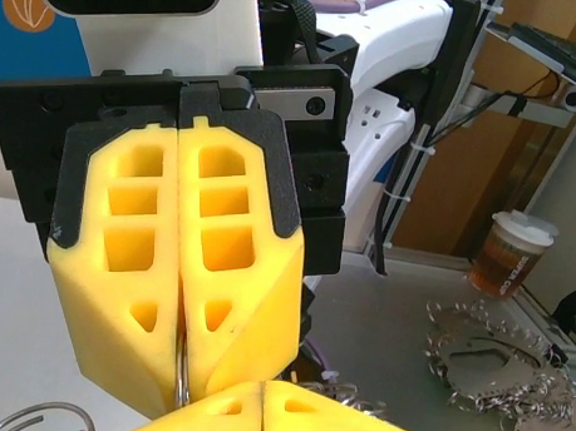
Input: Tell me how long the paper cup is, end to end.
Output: About 13.5 cm.
